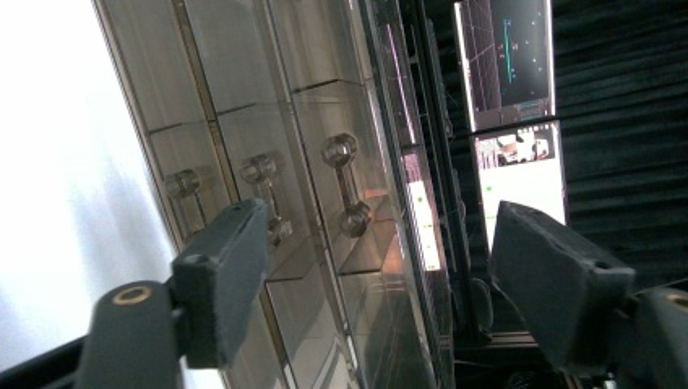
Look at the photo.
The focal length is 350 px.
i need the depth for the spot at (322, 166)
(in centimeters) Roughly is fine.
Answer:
~13 cm
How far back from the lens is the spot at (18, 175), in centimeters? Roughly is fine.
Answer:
~10 cm
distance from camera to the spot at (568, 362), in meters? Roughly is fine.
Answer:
~0.07 m
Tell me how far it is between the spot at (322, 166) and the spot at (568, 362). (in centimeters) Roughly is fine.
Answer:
~9 cm
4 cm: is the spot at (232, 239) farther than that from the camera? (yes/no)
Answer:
yes
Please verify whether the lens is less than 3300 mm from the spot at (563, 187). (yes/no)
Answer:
yes
